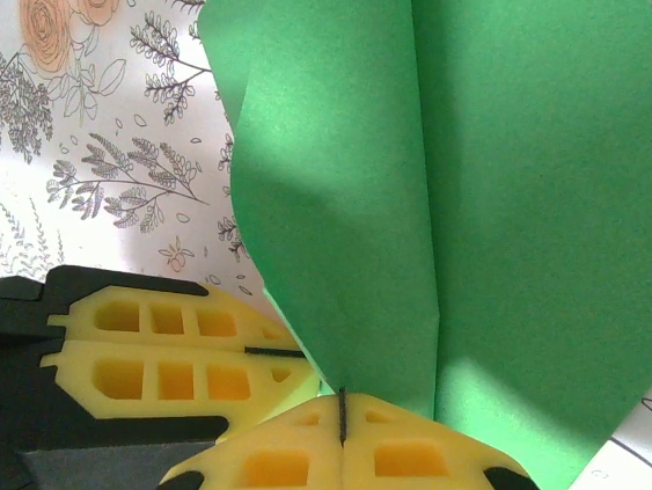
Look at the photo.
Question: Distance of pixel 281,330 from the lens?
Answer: Maybe 127 millimetres.

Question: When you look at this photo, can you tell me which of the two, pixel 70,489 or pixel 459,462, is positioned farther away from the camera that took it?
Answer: I think pixel 70,489.

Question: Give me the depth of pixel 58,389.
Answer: The camera is 87 millimetres from pixel 58,389.

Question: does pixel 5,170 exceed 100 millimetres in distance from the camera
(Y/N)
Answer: Y

